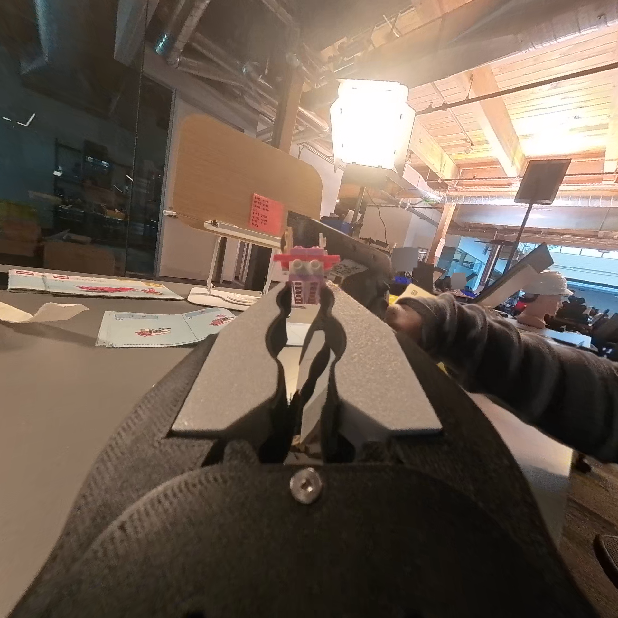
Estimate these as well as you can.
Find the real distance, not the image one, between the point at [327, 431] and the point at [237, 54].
409.1 centimetres.
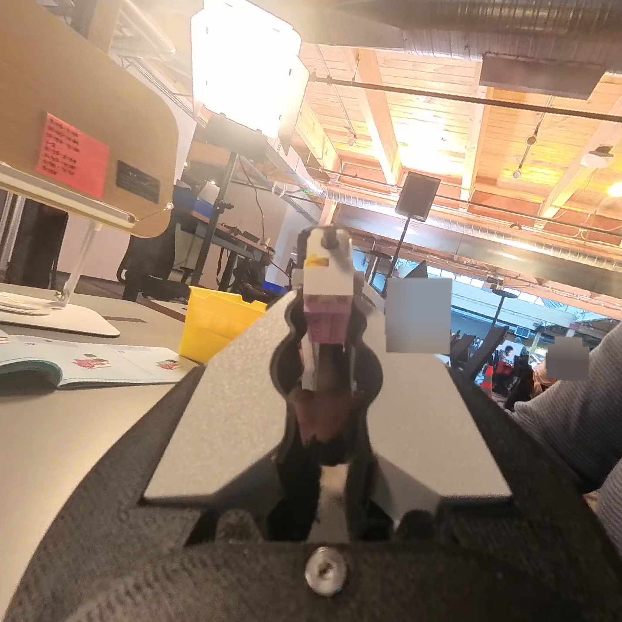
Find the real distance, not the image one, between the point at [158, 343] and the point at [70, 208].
21.3 centimetres.
